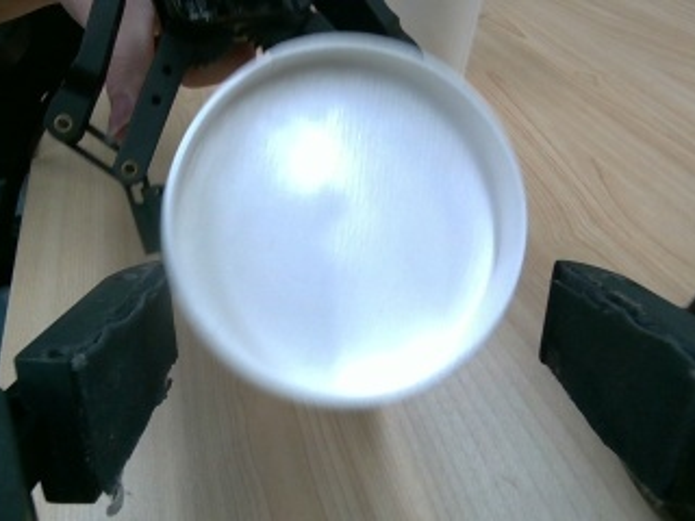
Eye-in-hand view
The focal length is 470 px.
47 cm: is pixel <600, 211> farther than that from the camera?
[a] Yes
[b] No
b
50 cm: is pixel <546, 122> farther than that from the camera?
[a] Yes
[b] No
b
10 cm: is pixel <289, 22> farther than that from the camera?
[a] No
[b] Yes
b
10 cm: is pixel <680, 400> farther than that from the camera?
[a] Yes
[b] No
b
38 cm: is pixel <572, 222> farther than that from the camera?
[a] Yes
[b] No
b
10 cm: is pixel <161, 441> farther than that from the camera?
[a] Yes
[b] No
a
